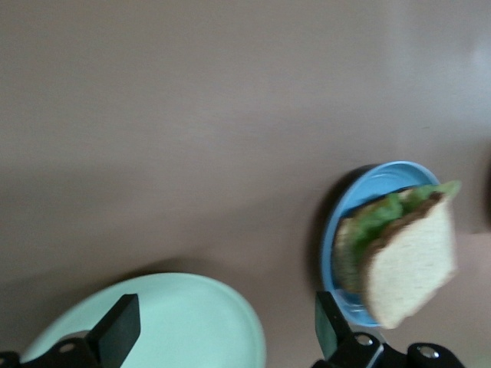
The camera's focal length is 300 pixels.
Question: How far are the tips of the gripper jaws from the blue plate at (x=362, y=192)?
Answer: Around 24.0 cm

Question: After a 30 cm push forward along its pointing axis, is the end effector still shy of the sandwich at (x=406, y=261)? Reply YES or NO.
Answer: NO

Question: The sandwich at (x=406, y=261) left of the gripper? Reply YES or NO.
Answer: NO

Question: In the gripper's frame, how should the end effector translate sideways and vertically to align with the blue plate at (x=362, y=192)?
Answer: Right 14.4 cm, then up 4.0 cm

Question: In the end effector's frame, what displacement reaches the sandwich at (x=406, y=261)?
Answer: Right 18.5 cm, then down 3.4 cm, then forward 15.8 cm

